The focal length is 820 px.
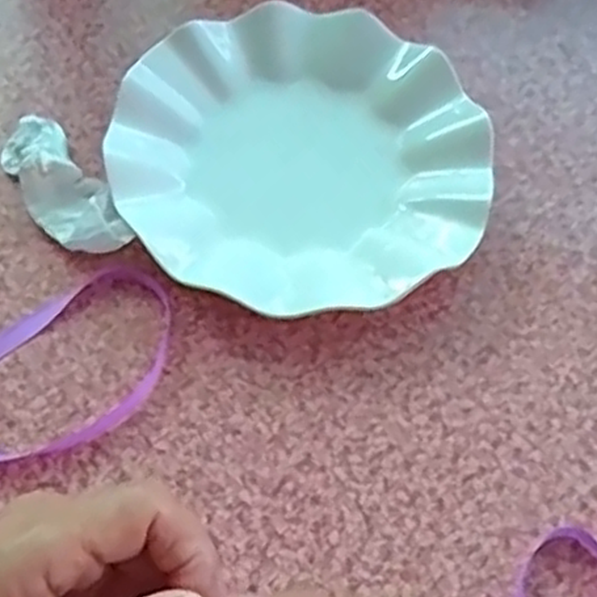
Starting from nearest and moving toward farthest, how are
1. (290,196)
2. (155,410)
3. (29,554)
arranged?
(29,554)
(155,410)
(290,196)

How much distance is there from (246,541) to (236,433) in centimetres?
4.4

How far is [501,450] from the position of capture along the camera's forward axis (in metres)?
0.355

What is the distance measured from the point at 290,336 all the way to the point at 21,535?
164 millimetres

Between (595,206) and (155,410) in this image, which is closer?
(155,410)

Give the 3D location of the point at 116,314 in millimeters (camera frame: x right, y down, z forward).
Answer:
(-84, 7, 371)

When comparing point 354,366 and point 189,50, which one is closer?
point 354,366

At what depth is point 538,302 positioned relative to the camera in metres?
0.389

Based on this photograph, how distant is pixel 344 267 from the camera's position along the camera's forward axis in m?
0.376

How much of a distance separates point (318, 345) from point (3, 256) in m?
0.154

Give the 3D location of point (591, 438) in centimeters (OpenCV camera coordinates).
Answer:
(12.5, 6.0, 36.0)

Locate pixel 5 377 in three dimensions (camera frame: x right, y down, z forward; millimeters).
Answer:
(-128, 34, 353)

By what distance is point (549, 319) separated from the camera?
15.18 inches

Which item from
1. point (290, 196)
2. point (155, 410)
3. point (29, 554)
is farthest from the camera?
point (290, 196)

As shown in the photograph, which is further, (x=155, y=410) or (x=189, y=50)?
(x=189, y=50)

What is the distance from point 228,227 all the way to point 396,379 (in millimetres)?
105

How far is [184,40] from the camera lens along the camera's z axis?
42.1cm

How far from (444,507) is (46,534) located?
0.550ft

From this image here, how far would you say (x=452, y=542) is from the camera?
1.099 feet

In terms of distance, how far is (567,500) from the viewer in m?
0.347

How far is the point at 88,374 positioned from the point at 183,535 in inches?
4.92

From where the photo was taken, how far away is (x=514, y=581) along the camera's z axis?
0.330m

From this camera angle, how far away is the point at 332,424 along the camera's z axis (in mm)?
354
